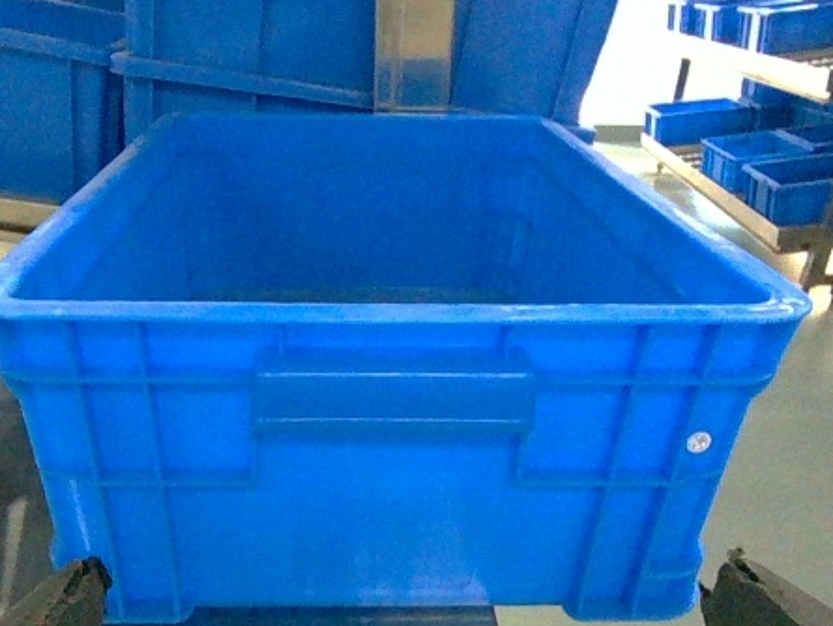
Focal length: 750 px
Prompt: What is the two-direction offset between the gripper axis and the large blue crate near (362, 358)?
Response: left: 1 mm, down: 57 mm

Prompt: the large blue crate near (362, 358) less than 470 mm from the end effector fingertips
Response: yes

